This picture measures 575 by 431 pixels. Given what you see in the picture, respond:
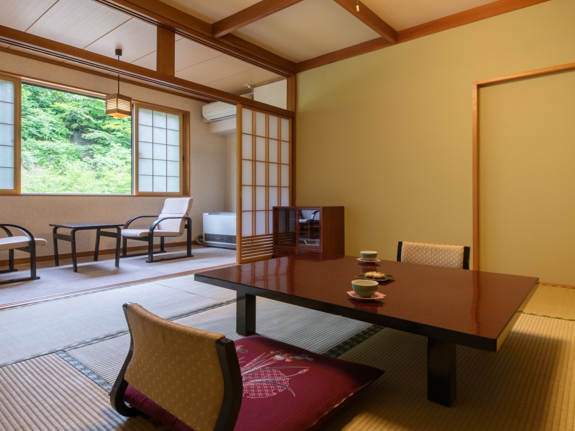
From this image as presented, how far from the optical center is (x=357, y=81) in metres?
4.49

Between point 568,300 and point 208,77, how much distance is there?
5.08 meters

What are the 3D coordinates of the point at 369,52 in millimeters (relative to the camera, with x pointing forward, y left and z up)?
(4370, -988, 1971)

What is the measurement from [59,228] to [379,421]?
16.2 feet

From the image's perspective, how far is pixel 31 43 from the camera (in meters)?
2.84

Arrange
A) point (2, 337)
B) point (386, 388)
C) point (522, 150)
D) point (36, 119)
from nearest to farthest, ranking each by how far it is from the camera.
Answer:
point (386, 388), point (2, 337), point (522, 150), point (36, 119)

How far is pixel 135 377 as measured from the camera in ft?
3.92

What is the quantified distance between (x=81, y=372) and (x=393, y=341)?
157 cm

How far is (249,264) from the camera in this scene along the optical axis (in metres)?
2.34

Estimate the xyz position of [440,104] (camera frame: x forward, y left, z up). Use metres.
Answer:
(3.84, -1.61, 1.17)

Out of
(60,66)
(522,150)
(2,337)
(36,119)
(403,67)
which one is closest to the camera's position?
(2,337)

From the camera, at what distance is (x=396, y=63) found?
416 cm

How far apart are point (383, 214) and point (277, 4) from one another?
2475mm

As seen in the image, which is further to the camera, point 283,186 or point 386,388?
point 283,186

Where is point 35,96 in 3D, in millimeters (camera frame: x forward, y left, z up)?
(7495, 5202, 2473)

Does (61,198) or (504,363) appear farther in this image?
(61,198)

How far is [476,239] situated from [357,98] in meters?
2.13

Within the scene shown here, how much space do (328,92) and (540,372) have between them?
3909mm

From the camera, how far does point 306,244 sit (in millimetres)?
4609

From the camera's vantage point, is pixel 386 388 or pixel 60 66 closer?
pixel 386 388

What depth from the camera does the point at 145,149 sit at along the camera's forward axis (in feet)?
19.8

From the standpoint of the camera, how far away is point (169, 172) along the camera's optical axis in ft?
21.1

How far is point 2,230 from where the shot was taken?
4.48m
